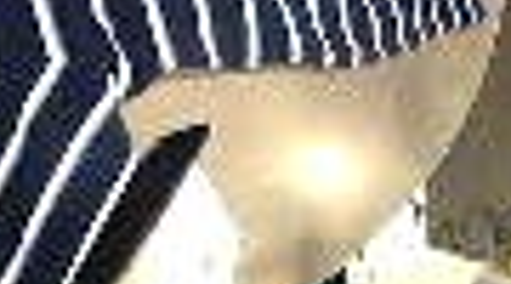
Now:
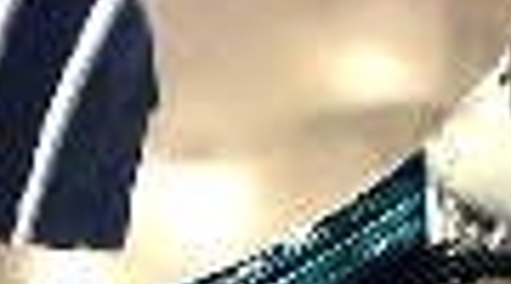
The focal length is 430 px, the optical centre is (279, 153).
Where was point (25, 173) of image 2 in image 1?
out of view
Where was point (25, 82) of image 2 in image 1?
[70, 228]
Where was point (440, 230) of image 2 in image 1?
out of view
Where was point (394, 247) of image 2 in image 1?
out of view
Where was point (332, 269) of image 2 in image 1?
out of view
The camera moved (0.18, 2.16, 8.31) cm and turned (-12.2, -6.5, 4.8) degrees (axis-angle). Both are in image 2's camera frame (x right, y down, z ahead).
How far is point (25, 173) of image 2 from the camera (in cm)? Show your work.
In image 1: out of view, so can't triangulate
Depth ≈ 12.2 cm
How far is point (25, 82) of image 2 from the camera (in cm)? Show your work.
In image 1: (70, 228)
Lens distortion: too large to triangulate
Depth ≈ 11.5 cm
